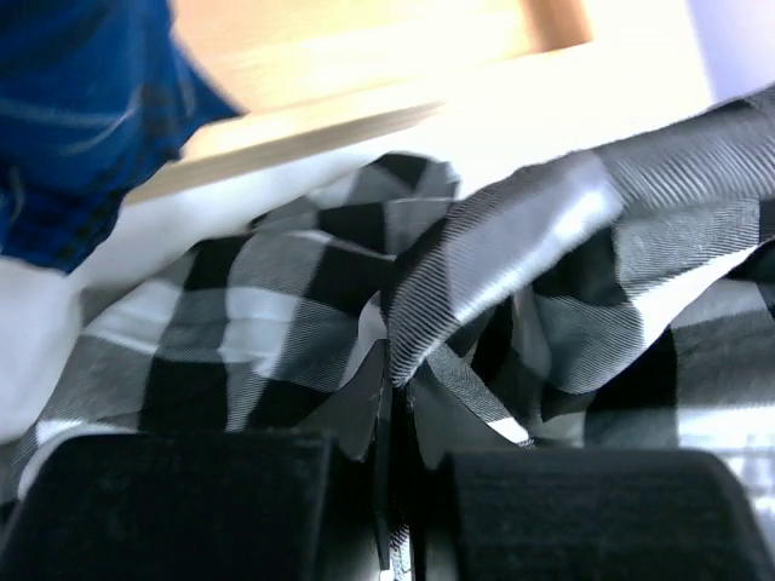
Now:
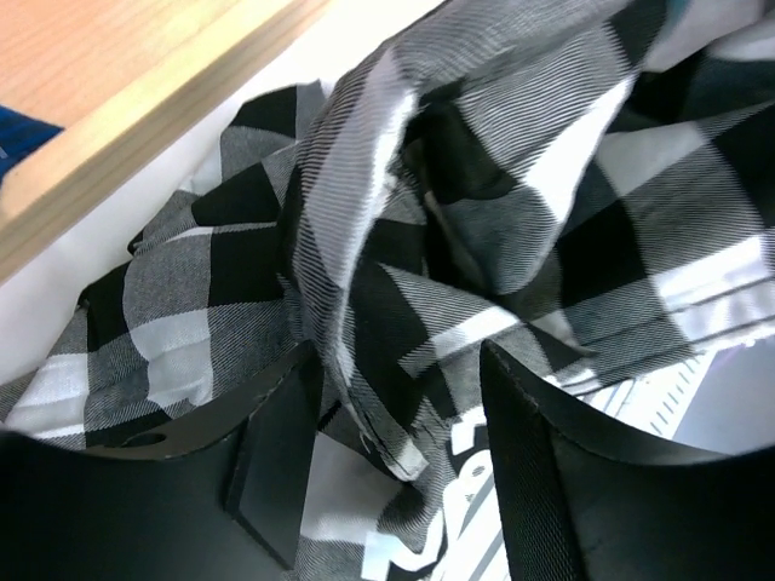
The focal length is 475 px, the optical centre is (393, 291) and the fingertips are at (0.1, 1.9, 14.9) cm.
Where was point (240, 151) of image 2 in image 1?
[368, 188]
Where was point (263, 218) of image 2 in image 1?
[371, 246]
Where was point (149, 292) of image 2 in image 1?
[259, 265]
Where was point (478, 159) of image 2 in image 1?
[606, 272]
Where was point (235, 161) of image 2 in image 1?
[363, 193]
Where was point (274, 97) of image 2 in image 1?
[409, 160]
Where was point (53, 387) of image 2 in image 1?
[146, 305]
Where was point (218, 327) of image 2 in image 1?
[302, 317]
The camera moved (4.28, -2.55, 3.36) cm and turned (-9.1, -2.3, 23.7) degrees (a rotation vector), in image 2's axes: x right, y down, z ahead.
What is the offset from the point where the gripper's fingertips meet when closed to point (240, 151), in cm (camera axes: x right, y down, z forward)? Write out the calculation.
Match in image 1: (368, 188)
Lens distortion: small
With the camera's turn undone = (368, 188) rotated by (9.1, 2.3, -23.7) degrees = (329, 124)
Shift in x = 329 − 240 = 89 px
Pixels from centre = 329 − 393 = -64 px
Depth = (focal length × move right − pixels from centre × move ahead) ÷ shift = (475 × 4.28 − (-64) × 3.36) ÷ 89 = (2033 − (-215.04)) ÷ 89 = 2248.04 ÷ 89 = 25.3 cm
Right of the camera = (x − centre x) × depth ÷ focal length = (240 − 393) × 25.3 ÷ 475 = -8.1 cm
Down from the camera = (y − centre y) × depth ÷ focal length = (151 − 291) × 25.3 ÷ 475 = -7.5 cm
Offset = (right, down, depth) − fingertips = (-8.1, -7.5, 25.3) − (0.1, 1.9, 14.9) = (-8.2, -9.4, 10.4) cm
If I closed now, would that point be between the fingertips? no
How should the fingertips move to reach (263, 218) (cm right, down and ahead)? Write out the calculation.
Match in image 1: (371, 246)
Lens distortion: small
With the camera's turn undone = (371, 246) rotated by (9.1, 2.3, -23.7) degrees = (357, 180)
Shift in x = 357 − 263 = 94 px
Pixels from centre = 357 − 393 = -36 px
Depth = (focal length × move right − pixels from centre × move ahead) ÷ shift = (475 × 4.28 − (-36) × 3.36) ÷ 94 = (2033 − (-120.96)) ÷ 94 = 2153.96 ÷ 94 = 22.9 cm
Right of the camera = (x − centre x) × depth ÷ focal length = (263 − 393) × 22.9 ÷ 475 = -6.3 cm
Down from the camera = (y − centre y) × depth ÷ focal length = (218 − 291) × 22.9 ÷ 475 = -3.5 cm
Offset = (right, down, depth) − fingertips = (-6.3, -3.5, 22.9) − (0.1, 1.9, 14.9) = (-6.4, -5.4, 8.0) cm
If I closed now, would that point be between the fingertips? no
